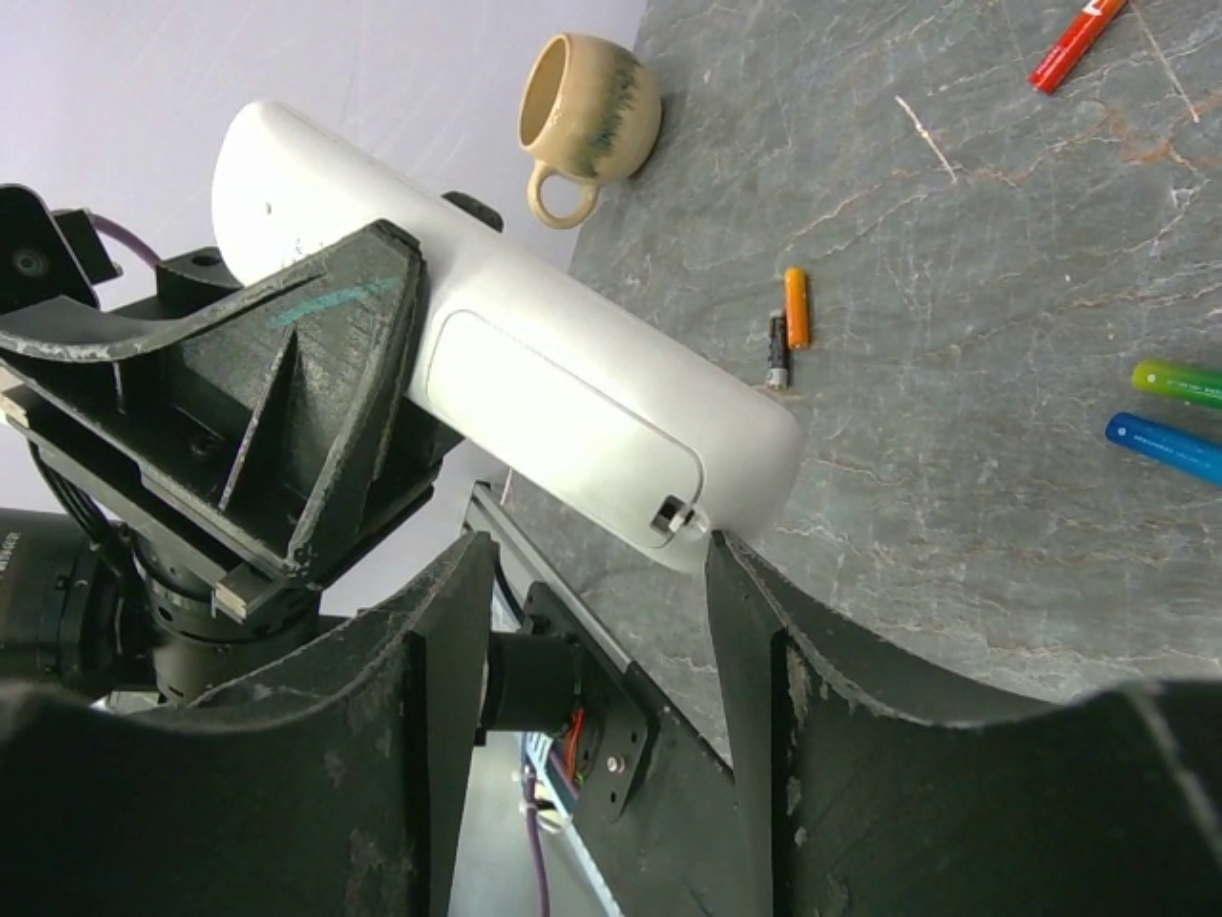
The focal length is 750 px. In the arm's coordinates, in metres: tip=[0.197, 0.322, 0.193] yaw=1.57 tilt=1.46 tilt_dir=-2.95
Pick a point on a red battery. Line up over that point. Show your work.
Red battery: at (1045, 75)
Spot straight below the gripper: (652, 561)
Gap right in the image ~ 0.051 m
Gap up in the image ~ 0.201 m
Image right, in the arm's axes = (cos(yaw), sin(yaw)) = (cos(1.57), sin(1.57)) = (0.001, 1.000)
Image up, in the arm's axes = (-sin(yaw), cos(yaw)) = (-1.000, 0.001)
Move = gap right * image right + gap up * image up = 0.051 * (0.001, 1.000) + 0.201 * (-1.000, 0.001) = (-0.201, 0.051) m
New position = tip + move = (0.197, 0.322) + (-0.201, 0.051) = (-0.004, 0.373) m
Distance to move = sqrt((-0.201)**2 + 0.051**2) = 0.207 m
Lined up before moving (within 0.02 m)? 0.207 >= 0.02, so no
